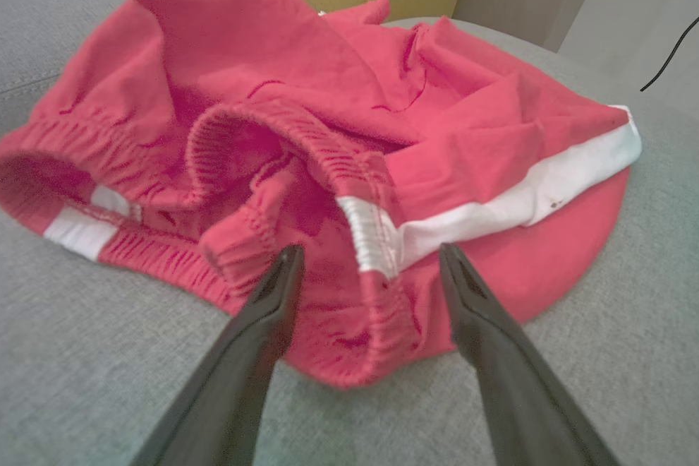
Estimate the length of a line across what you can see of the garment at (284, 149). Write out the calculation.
Physical span ≈ 20.3 cm
Edges: (80, 47), (565, 291)
Apparent span = √((565 − 80)² + (291 − 47)²) = 543 px
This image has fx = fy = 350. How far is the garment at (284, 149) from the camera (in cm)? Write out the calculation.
Distance from the camera = focal length × physical span ÷ apparent span = 350 × 20.3 ÷ 543 = 13.1 cm
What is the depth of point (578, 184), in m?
0.165
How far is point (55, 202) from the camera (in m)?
0.119
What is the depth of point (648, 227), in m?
0.194
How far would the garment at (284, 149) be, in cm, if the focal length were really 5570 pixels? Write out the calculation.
Distance from the camera = focal length × physical span ÷ apparent span = 5570 × 20.3 ÷ 543 = 208.2 cm
